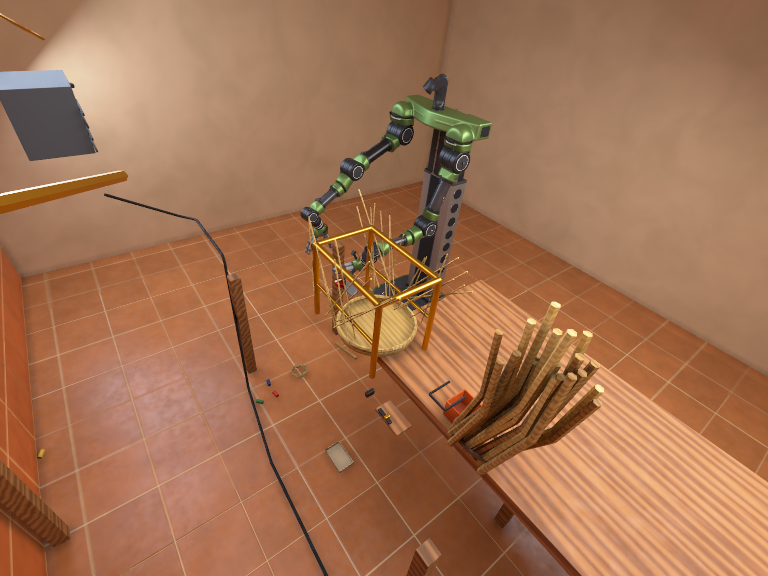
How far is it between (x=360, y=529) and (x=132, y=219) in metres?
2.983

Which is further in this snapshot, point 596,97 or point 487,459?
point 596,97

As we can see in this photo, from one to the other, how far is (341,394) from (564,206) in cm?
275.2

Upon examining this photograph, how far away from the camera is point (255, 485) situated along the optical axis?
6.470ft

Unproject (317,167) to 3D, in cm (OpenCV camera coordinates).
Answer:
(-69.1, -125.2, 407.3)

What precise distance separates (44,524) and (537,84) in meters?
4.397

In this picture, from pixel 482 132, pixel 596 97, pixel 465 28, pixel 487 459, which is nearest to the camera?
pixel 487 459

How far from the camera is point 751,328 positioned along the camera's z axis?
112.70 inches

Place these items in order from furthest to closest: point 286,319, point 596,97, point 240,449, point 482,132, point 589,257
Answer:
point 589,257 > point 596,97 > point 286,319 > point 240,449 > point 482,132

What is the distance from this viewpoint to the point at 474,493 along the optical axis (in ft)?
6.672

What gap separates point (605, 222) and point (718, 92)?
115.0cm

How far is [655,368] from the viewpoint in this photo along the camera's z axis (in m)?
2.845

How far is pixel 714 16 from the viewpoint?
2497 mm

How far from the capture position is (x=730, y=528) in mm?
1224

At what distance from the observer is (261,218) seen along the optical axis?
400.2 centimetres

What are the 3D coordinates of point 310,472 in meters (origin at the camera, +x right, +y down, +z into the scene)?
(-0.384, 0.963, 2.046)

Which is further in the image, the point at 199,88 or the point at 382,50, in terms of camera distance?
the point at 382,50

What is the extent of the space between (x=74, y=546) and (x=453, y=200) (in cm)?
248.6

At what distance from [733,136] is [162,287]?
13.814ft

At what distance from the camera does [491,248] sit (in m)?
3.961

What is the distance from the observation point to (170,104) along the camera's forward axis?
9.823 ft

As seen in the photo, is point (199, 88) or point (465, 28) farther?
point (465, 28)

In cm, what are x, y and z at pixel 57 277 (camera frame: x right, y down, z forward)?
(-255.1, -8.2, 306.4)
